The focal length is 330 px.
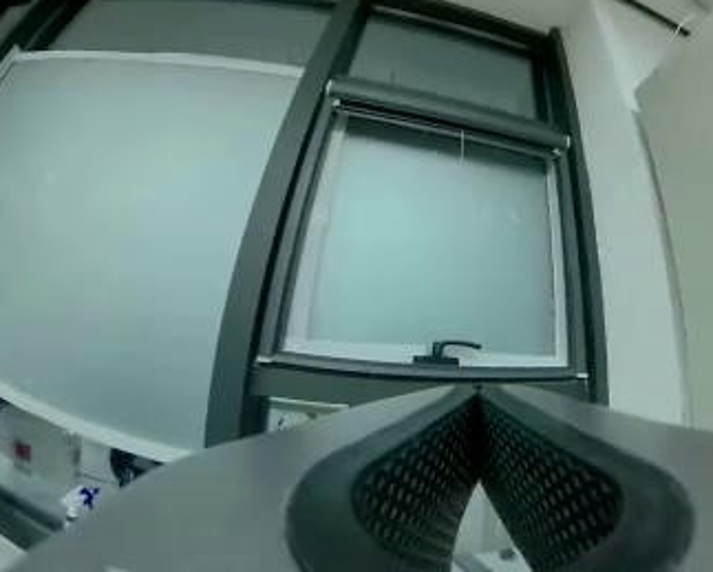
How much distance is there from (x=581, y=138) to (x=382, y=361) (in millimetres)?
1000

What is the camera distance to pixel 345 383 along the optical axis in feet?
2.635

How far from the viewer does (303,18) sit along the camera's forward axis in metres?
1.224

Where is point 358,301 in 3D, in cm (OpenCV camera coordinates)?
(0.5, 4.1, 92.0)

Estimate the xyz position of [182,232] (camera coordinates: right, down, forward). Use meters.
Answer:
(-0.493, -0.133, 0.947)

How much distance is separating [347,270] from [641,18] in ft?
5.557

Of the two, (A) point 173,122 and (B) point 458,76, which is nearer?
(A) point 173,122

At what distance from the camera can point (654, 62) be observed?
74.3 cm

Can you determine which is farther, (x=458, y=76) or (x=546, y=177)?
(x=458, y=76)

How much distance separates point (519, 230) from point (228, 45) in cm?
135.8

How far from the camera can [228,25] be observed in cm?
122.8

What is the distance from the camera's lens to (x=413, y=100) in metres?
0.938

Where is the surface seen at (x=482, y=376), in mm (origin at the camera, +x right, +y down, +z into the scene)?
(300, 235, 790)

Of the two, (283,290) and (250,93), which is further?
(250,93)

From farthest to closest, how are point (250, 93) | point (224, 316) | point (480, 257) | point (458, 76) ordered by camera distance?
point (458, 76), point (250, 93), point (480, 257), point (224, 316)

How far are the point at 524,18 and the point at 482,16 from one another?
20.4 cm

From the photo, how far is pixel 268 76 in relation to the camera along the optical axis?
106.9cm

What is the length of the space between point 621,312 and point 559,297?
0.204 m

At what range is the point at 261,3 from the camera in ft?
4.128

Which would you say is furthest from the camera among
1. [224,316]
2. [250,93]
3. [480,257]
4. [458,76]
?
[458,76]

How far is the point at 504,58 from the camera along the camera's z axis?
1.227m

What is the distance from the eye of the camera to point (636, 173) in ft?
2.057

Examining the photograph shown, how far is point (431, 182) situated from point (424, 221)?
14.1cm
